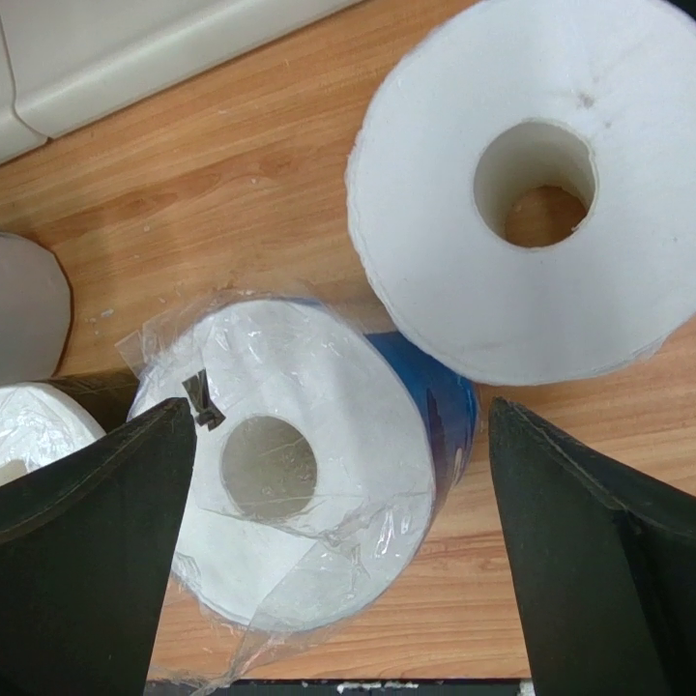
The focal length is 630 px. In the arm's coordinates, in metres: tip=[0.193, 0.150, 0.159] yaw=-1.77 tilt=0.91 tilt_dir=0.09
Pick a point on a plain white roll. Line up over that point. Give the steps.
Plain white roll: at (557, 93)
Where the gripper would land: (392, 397)
Error right in the picture ≈ 0.049 m
Error up in the picture ≈ 0.085 m
Picture right, in the arm's axes = (cos(yaw), sin(yaw)) = (cos(-1.77), sin(-1.77)) = (-0.198, -0.980)
Picture up, in the arm's axes = (-sin(yaw), cos(yaw)) = (0.980, -0.198)
Move = error right × picture right + error up × picture up = 0.049 × (-0.198, -0.980) + 0.085 × (0.980, -0.198) = (0.074, -0.065) m
Target = tip + move = (0.193, 0.150) + (0.074, -0.065) = (0.267, 0.085) m
Length of the move = √(0.074² + (-0.065)²) = 0.098 m
Already lined up (within 0.02 m)? 0.098 ≥ 0.02, so no
